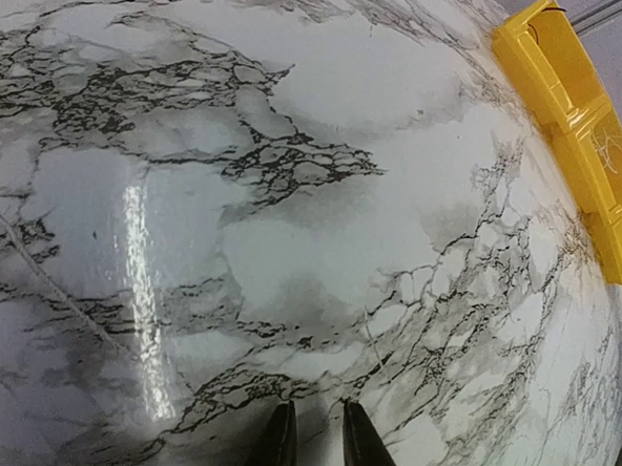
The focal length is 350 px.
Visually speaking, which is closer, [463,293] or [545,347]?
[463,293]

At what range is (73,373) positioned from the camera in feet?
0.229

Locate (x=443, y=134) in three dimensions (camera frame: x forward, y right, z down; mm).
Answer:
(182, 73, -55)

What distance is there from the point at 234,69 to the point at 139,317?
9.0 cm

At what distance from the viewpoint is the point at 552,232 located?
24.7cm

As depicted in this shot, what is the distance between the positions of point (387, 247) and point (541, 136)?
28.2cm

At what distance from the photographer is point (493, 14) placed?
352 millimetres

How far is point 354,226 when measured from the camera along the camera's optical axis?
12.9 cm

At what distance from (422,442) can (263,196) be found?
0.114 meters

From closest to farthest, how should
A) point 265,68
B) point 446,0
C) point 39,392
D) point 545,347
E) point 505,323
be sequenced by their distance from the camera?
point 39,392 → point 265,68 → point 505,323 → point 545,347 → point 446,0

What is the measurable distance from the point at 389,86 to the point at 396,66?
0.021m

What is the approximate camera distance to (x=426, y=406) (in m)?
0.127

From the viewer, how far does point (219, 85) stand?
0.113m

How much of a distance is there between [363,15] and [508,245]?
0.161 metres

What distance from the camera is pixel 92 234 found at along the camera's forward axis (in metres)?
0.081

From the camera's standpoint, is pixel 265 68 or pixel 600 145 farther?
pixel 600 145

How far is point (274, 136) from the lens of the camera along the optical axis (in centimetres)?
12.0

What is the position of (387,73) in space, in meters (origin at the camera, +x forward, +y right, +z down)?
(0.168, 0.039, -0.082)

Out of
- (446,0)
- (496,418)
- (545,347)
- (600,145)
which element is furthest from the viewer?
(600,145)

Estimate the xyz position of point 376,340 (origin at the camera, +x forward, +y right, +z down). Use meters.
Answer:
(0.122, 0.023, 0.039)

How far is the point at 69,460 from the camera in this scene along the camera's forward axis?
0.203ft

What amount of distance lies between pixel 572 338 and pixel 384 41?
271 millimetres

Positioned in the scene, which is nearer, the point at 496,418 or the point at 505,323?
the point at 496,418
